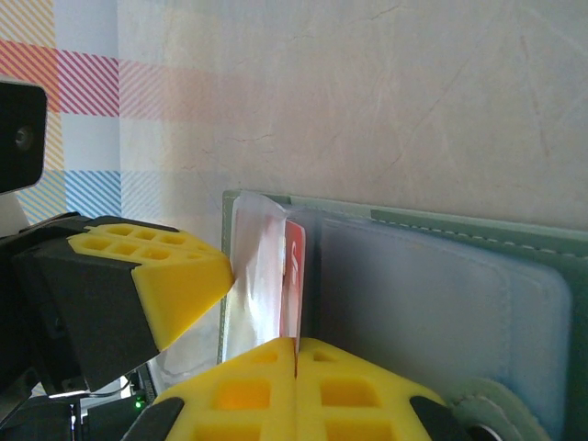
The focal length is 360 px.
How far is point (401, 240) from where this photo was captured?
0.278ft

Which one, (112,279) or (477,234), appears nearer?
(477,234)

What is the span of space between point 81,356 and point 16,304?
0.031 meters

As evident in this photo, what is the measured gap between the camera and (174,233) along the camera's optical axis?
0.546 ft

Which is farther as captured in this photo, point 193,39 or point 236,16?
point 193,39

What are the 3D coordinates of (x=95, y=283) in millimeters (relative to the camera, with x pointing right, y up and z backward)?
(-70, -22, -129)

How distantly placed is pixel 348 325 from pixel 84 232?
118 millimetres

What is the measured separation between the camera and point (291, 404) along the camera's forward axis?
0.061 metres

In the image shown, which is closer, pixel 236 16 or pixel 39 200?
pixel 236 16

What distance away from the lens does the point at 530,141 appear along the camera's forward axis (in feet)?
0.207

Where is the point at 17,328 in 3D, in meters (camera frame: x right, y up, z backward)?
(-0.103, -0.041, -0.136)

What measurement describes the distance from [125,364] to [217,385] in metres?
0.088

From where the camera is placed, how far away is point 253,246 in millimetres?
143

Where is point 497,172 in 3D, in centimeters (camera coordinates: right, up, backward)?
(4.0, 0.9, -6.8)

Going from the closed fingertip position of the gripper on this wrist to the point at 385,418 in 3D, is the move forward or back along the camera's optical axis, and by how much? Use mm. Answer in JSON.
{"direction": "back", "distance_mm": 35}

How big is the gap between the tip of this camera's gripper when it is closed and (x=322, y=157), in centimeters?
6.0

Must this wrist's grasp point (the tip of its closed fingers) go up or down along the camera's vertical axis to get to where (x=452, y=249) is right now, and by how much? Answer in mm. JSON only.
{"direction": "up", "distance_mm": 29}

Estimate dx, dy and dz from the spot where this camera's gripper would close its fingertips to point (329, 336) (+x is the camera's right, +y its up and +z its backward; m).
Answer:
(0.011, 0.000, -0.016)

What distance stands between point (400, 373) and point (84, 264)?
0.359 ft

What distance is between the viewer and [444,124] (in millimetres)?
78

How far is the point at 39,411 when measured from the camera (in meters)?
0.346

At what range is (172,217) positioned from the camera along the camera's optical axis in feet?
0.944

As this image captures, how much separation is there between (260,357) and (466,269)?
0.047 meters

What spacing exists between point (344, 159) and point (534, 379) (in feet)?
0.227

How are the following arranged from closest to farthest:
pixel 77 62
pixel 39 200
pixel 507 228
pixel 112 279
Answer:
pixel 507 228, pixel 112 279, pixel 77 62, pixel 39 200

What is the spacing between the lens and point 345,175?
0.106m

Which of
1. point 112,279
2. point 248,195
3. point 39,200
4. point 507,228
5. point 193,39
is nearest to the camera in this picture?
point 507,228
